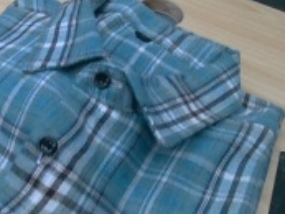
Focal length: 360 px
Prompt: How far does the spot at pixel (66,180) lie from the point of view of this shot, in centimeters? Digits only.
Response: 19.5

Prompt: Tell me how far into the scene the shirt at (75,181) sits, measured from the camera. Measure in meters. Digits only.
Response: 0.198

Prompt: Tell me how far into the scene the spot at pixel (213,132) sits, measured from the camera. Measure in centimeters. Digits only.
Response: 26.7

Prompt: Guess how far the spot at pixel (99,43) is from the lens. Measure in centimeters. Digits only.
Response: 24.5

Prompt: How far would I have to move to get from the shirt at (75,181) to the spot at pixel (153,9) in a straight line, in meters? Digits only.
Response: 0.277

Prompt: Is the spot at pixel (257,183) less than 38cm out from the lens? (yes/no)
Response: Yes.

